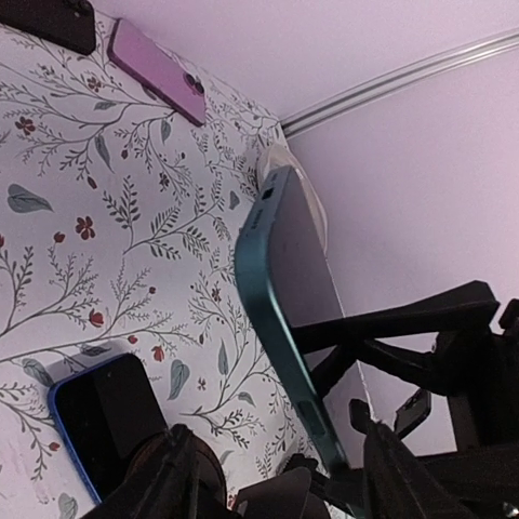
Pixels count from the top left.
Operator: How far to the left or right of where the gripper is pointing is the dark phone @ (64, 22)? Measure in millimeters. Answer in a sentence.
Robot: The lateral move that lines the hand up with the dark phone @ (64, 22) is 179 mm to the left.
Operator: how far ahead of the gripper tips is the dark phone @ (64, 22) along its axis
Measure in millimeters. Answer in a sentence.
Robot: The forward offset of the dark phone @ (64, 22) from the gripper's fingertips along the gripper's pointing direction is 225 mm.
Operator: whats the distance to the blue phone @ (268, 289) from the gripper fingers
Measure in millimeters. Answer in a sentence.
Robot: The blue phone @ (268, 289) sits 48 mm from the gripper's fingertips.
Operator: Tell me whether the dark phone @ (64, 22) is above or below the gripper axis in the wrist view, and how far. Measure in millimeters. Answer in a sentence.
Robot: According to the wrist camera, the dark phone @ (64, 22) sits relative to the claw's center line at 163 mm up.
